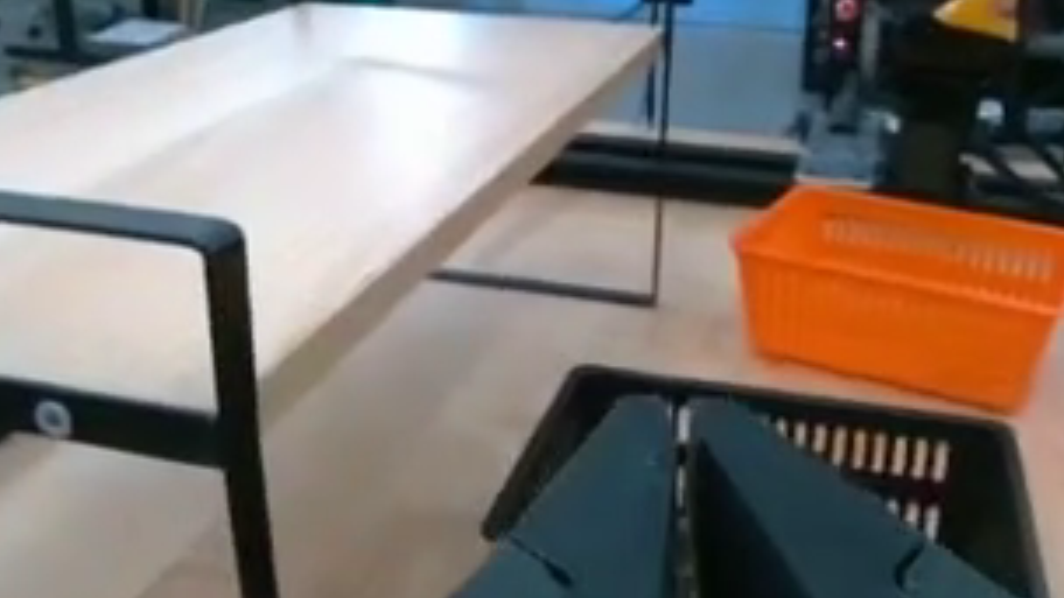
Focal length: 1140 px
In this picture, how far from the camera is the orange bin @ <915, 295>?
About 51.4 cm.
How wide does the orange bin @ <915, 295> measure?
About 14.6 cm.
